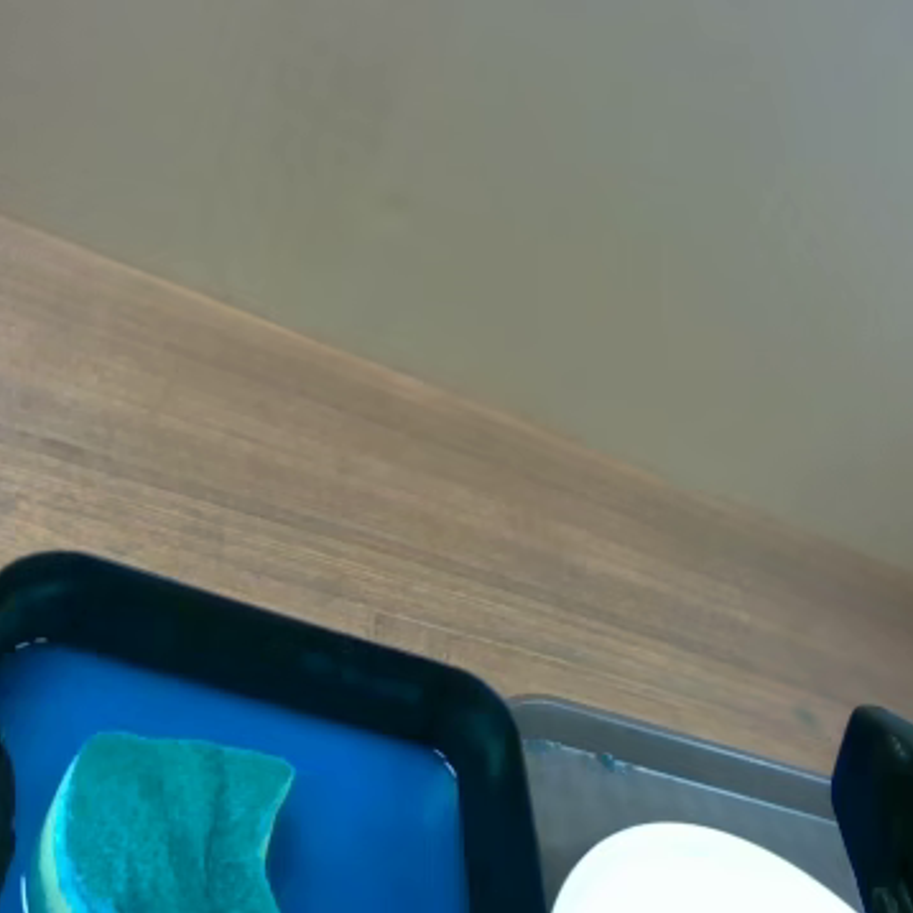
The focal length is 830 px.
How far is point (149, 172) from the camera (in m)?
0.542
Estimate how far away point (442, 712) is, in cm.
31.6
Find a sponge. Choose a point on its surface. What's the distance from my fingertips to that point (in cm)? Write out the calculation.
Where the fingertips would meet: pixel (416, 754), depth ≈ 9.5 cm
Sponge: pixel (159, 819), depth ≈ 22.7 cm
Ahead = object depth - fingertip depth = 22.7 - 9.5 = 13.2 cm
Right of the fingertips ≈ -7.2 cm
Down from the fingertips ≈ 6.5 cm
Total distance = √(ahead² + right² + down²) = √(13.2² + (-7.2)² + 6.5²) = 16.4 cm
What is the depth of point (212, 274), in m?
0.582
